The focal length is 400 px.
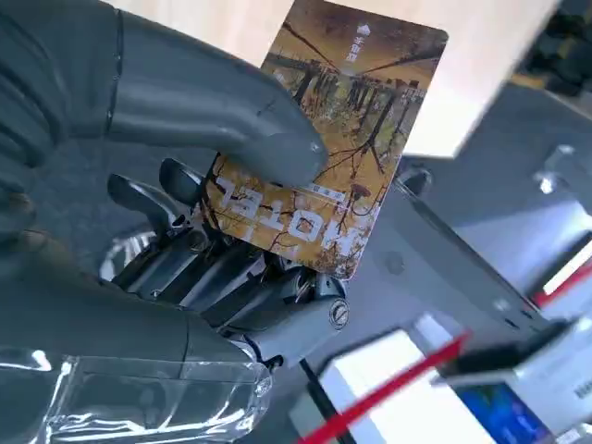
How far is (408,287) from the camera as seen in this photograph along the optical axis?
1376 millimetres

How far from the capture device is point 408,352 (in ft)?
11.153

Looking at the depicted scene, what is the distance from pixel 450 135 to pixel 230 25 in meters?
0.391

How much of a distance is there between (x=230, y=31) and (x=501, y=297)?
4.091ft

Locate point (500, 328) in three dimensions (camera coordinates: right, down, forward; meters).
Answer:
(0.604, 0.315, 1.140)

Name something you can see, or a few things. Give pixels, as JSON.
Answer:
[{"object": "card", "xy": [332, 139]}]

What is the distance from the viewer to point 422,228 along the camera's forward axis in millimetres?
1444

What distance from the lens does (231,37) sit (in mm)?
314

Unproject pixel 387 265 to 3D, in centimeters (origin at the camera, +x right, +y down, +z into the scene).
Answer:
(33.1, 15.9, 143.0)

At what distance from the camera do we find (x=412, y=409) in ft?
10.072

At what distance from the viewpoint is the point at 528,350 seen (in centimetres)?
105.6

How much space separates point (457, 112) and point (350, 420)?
938 millimetres

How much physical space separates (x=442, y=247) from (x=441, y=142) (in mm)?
883

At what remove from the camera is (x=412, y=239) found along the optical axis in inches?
54.61

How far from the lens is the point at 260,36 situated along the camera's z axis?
1.073ft
